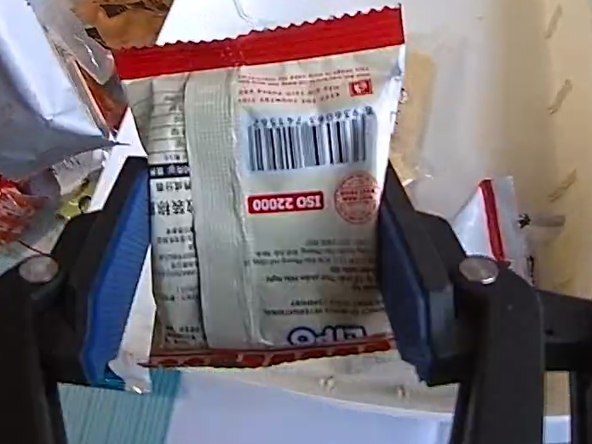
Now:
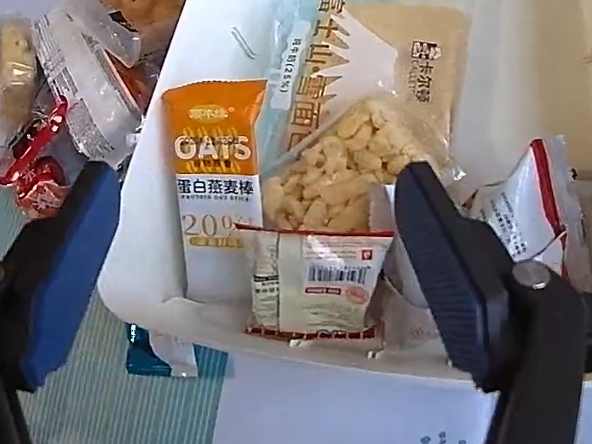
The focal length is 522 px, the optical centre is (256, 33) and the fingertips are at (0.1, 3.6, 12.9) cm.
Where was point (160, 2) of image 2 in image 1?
[136, 21]
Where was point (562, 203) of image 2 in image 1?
[508, 241]
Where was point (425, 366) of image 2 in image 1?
[373, 395]
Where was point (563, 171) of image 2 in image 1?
[511, 211]
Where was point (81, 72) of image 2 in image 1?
[52, 83]
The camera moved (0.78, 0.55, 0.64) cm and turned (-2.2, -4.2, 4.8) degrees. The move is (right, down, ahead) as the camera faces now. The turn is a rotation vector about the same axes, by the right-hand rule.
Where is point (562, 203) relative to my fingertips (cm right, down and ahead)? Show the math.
Same point in image 1: (508, 241)
Lens distortion: too large to triangulate
Depth ~ 19.7 cm
Right of the camera ~ 13.8 cm
Down from the camera ~ 7.7 cm
From the fingertips = (right, down, depth) - fingertips = (13.8, 7.7, 19.7) - (0.1, 3.6, 12.9) = (13.7, 4.1, 6.8) cm
Between the fingers? no
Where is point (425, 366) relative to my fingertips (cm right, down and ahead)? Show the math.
Same point in image 1: (373, 395)
Lens distortion: too large to triangulate
Depth ~ 17.1 cm
Right of the camera ~ 6.8 cm
Down from the camera ~ 13.4 cm
From the fingertips = (right, down, depth) - fingertips = (6.8, 13.4, 17.1) - (0.1, 3.6, 12.9) = (6.7, 9.8, 4.2) cm
Between the fingers? no
